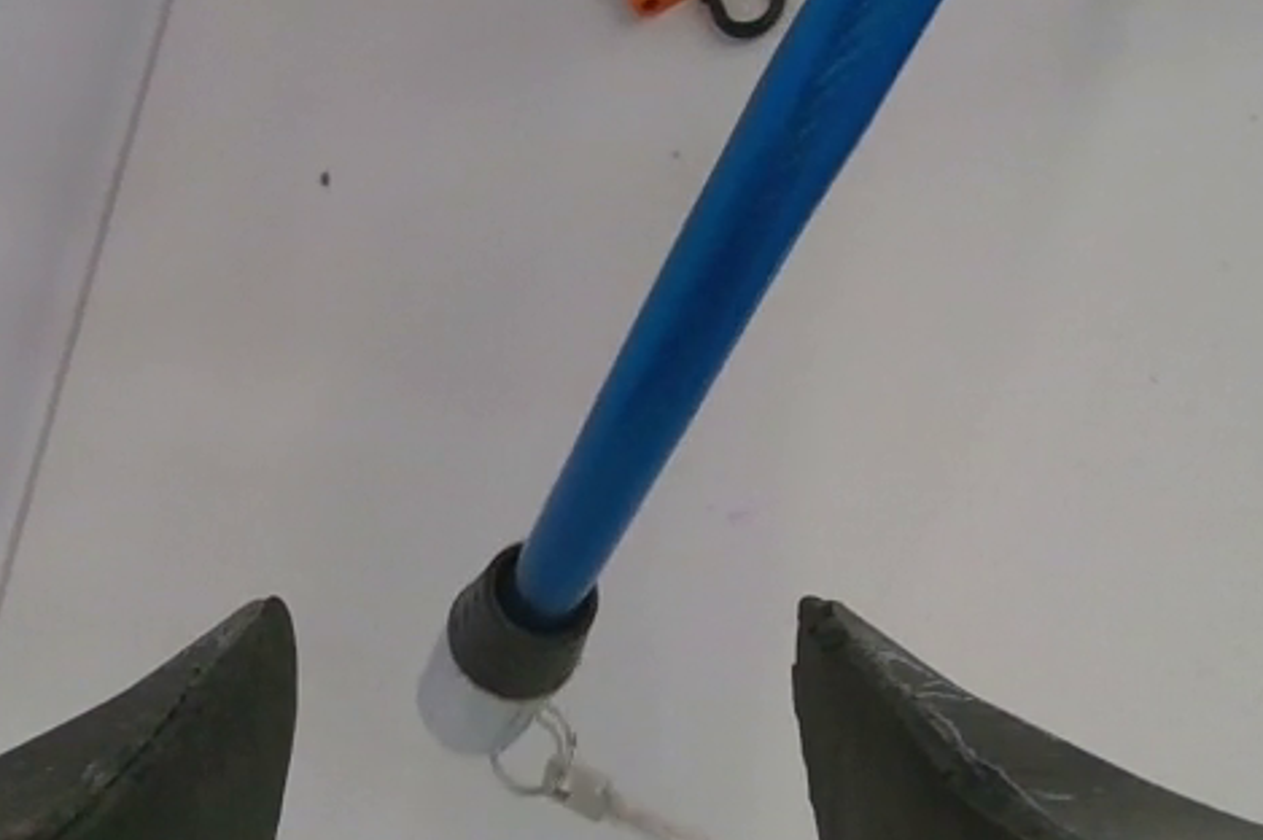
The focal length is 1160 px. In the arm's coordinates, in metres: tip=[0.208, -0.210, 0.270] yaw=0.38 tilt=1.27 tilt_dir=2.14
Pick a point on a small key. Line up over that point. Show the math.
Small key: at (588, 795)
Where the gripper would land: (994, 780)
Offset right in the picture ≈ -0.147 m
Offset up in the picture ≈ 0.003 m
Picture right, in the arm's axes = (cos(yaw), sin(yaw)) = (cos(0.38), sin(0.38)) = (0.929, 0.371)
Picture up, in the arm's axes = (-sin(yaw), cos(yaw)) = (-0.371, 0.929)
Move = offset right × picture right + offset up × picture up = -0.147 × (0.929, 0.371) + 0.003 × (-0.371, 0.929) = (-0.138, -0.052) m
Goal = tip + move = (0.208, -0.210) + (-0.138, -0.052) = (0.070, -0.262) m
Length of the move = √((-0.138)² + (-0.052)²) = 0.147 m
Already lined up (within 0.02 m)? 0.147 ≥ 0.02, so no
